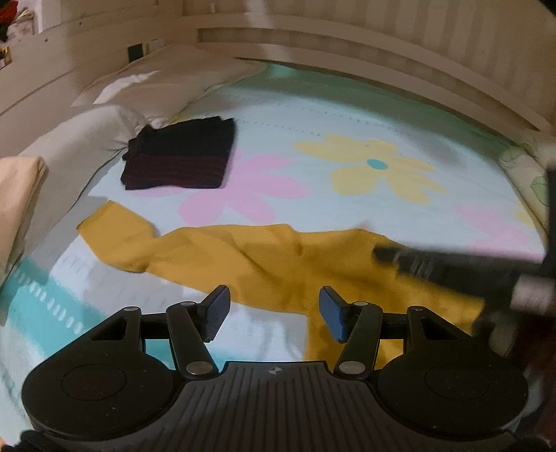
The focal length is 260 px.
What's the length of the vector from the spot at pixel (223, 332) to the folded dark garment seen at (181, 156)? Round it. Write numbers in words.

thirty-two centimetres

The shirt seen at (264, 257) is how far from the camera? Round it. Write numbers in words.

thirty-one centimetres

For the folded dark garment seen at (181, 156) and the floral sheet seen at (313, 115), whose distance to the camera is larger?

the floral sheet

what's the real distance the shirt seen at (264, 257) to the floral sheet seen at (313, 115)
Round it. Write numbers in words.

forty-six centimetres

